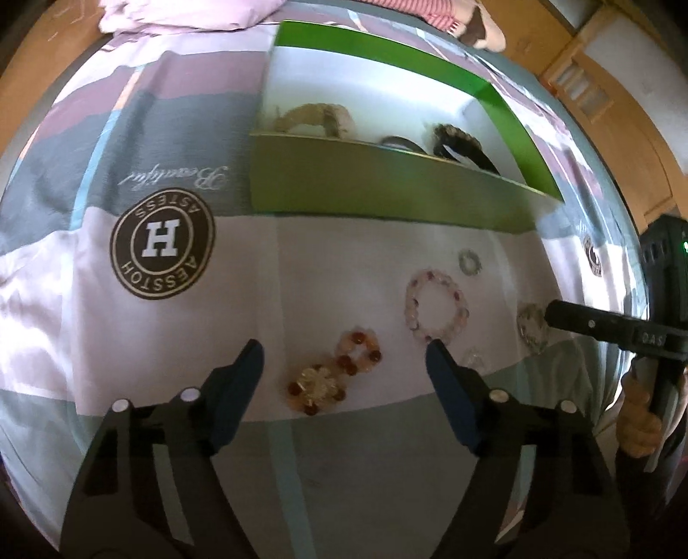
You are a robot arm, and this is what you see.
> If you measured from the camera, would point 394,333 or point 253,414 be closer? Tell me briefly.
Of point 394,333 and point 253,414, the shallower in depth is point 253,414.
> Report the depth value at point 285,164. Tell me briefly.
The distance between the lens and point 285,164 is 131 millimetres.
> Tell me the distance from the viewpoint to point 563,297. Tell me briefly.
The distance between the lens and point 563,297 is 243 millimetres.
